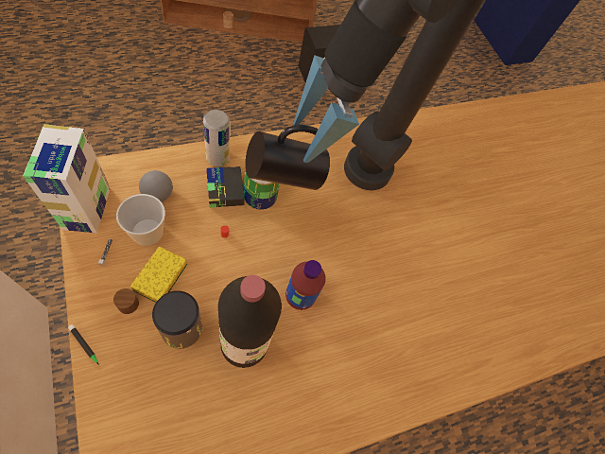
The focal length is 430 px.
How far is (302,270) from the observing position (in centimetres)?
75.0

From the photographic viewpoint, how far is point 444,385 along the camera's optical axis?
0.820m

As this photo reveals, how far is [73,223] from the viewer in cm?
82.1

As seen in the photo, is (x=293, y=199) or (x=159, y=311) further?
(x=293, y=199)

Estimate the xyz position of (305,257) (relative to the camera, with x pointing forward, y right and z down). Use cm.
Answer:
(90.0, 0.7, 6.4)

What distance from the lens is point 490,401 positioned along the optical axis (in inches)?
64.89

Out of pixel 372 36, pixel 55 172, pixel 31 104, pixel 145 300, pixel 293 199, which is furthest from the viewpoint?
pixel 31 104

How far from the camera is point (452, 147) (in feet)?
3.634

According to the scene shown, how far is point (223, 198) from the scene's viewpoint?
0.904 meters

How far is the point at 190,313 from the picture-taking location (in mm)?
700

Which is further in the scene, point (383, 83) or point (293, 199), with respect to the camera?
point (383, 83)

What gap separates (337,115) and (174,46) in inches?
80.96

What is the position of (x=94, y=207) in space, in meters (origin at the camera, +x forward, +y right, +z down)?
(0.823, -0.400, -0.037)

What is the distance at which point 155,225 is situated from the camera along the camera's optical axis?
877mm

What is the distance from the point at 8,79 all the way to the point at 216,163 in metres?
1.669

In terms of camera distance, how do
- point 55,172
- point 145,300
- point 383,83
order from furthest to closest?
point 383,83
point 145,300
point 55,172

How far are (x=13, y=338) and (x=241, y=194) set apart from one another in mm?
855

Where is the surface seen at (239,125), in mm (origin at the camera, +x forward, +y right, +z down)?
(2084, -305, -493)

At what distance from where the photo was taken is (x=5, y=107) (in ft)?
6.331

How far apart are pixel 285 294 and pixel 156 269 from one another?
252 millimetres

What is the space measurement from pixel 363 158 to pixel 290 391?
51.0 centimetres

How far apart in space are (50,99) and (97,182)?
1.476m

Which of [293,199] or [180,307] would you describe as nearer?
[180,307]
